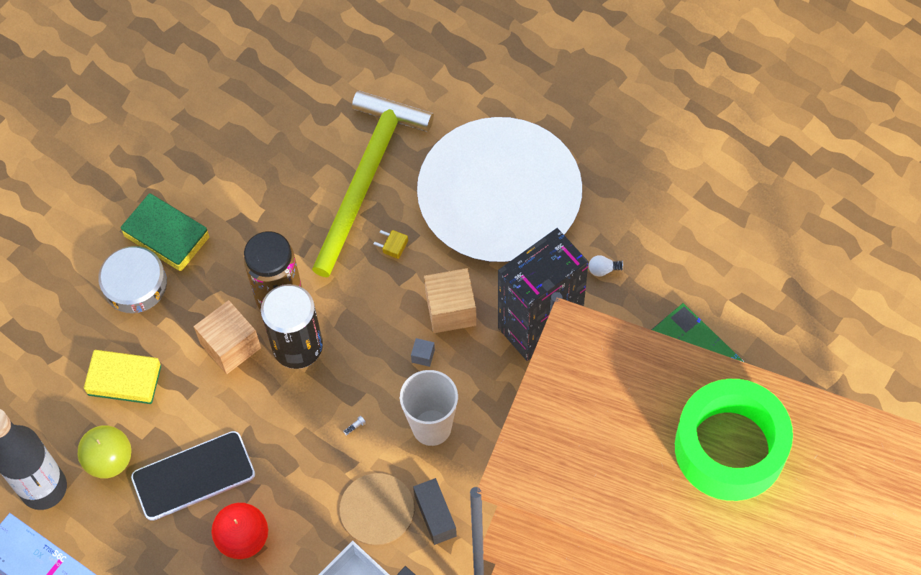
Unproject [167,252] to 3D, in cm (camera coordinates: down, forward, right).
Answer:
(-4.6, 224.7, -38.6)

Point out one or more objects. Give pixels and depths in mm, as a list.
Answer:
- hammer [367,168]: 2296 mm
- block [434,511]: 2074 mm

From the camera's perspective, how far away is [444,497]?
83.45 inches

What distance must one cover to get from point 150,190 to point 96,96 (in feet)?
0.57

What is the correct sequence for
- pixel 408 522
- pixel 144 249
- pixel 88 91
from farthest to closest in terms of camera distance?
1. pixel 88 91
2. pixel 144 249
3. pixel 408 522

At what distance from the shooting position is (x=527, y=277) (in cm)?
205.5

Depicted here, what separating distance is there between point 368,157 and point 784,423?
84.6 cm

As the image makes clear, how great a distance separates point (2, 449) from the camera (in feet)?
6.46

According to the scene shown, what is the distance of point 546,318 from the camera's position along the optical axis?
2.12 m

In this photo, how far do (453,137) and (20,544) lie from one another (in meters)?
0.85

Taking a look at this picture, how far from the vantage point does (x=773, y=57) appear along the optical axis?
2.39 m

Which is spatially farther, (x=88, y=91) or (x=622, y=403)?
(x=88, y=91)

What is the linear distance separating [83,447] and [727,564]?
2.817ft

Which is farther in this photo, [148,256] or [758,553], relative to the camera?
[148,256]

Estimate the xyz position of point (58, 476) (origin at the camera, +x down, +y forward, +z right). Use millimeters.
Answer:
(232, 2095, -493)

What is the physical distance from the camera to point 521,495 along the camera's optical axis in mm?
1673

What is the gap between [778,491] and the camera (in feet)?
5.47

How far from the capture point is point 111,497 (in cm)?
212.8
